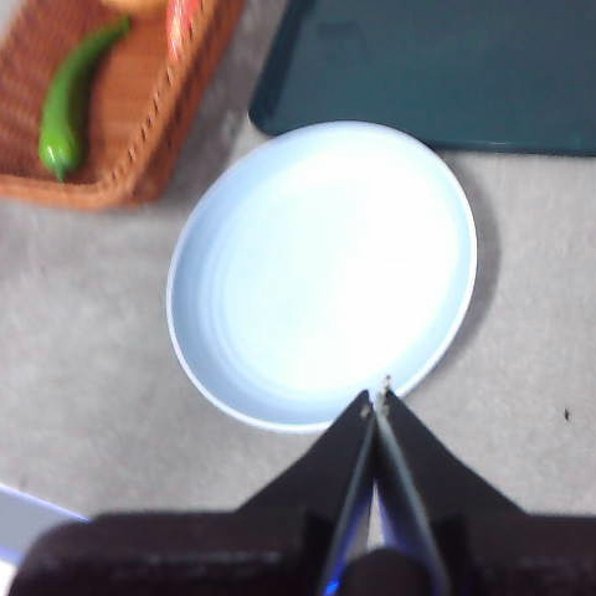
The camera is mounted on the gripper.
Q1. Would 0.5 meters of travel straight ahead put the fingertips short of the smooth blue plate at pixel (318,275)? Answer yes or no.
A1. No

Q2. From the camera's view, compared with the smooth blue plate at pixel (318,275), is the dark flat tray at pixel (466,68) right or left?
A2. Right

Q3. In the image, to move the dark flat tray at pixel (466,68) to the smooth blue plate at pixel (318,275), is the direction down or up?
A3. Down

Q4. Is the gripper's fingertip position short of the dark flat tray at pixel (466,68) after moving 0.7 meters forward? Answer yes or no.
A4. No

